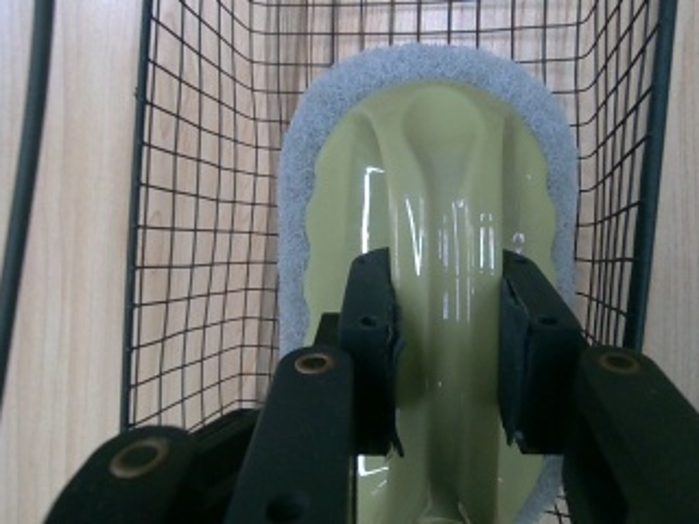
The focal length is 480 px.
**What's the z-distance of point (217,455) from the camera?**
6.8 centimeters

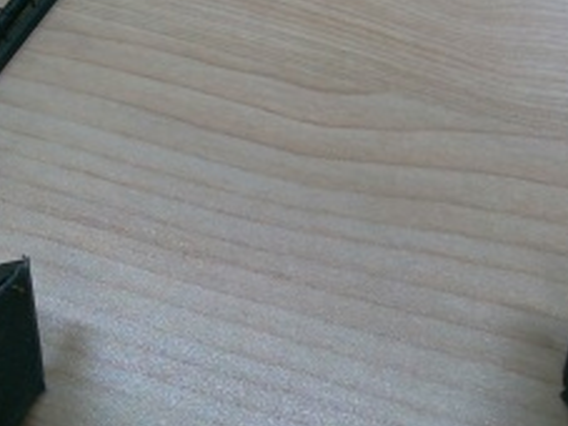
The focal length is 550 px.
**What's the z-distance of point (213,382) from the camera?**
9.4 centimeters

